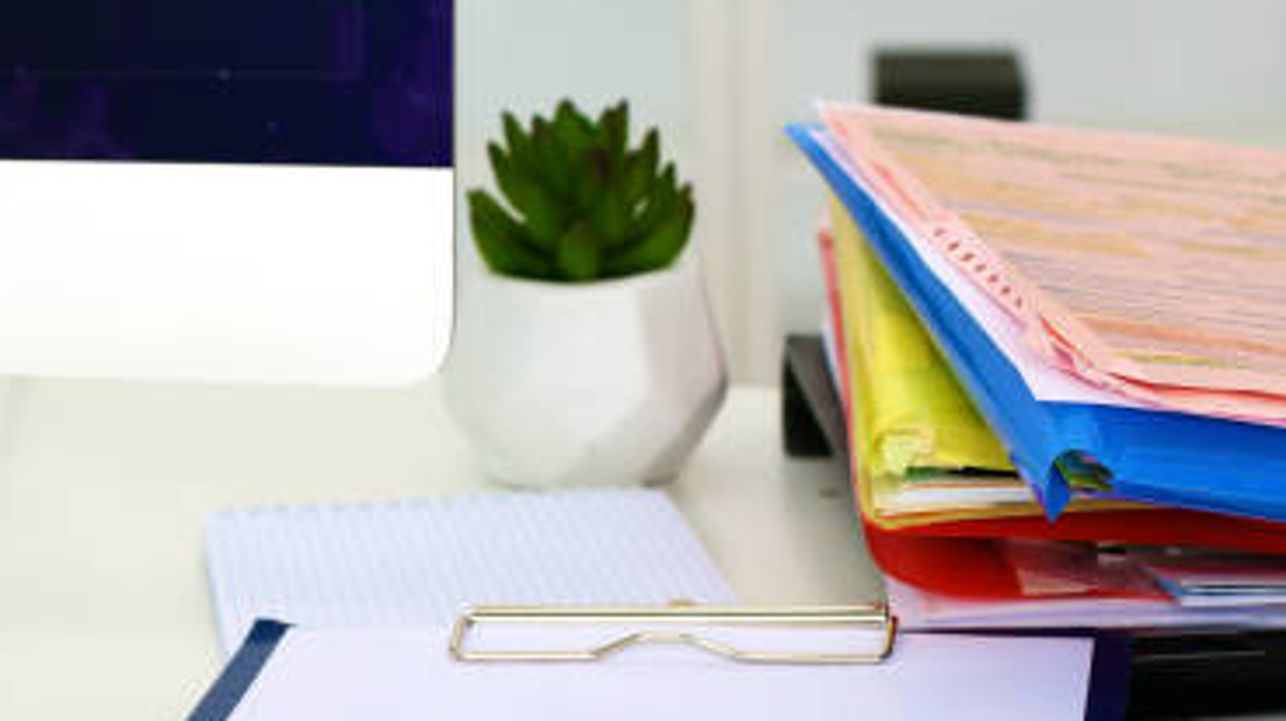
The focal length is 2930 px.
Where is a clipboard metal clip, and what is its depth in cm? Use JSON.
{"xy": [681, 632], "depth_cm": 75.8}
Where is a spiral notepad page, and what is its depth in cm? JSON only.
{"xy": [451, 559], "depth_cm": 85.1}
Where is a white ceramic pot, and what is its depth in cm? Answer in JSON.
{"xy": [583, 374], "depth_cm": 91.0}
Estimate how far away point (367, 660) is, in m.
0.756
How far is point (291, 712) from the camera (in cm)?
72.7
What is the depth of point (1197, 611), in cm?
73.3
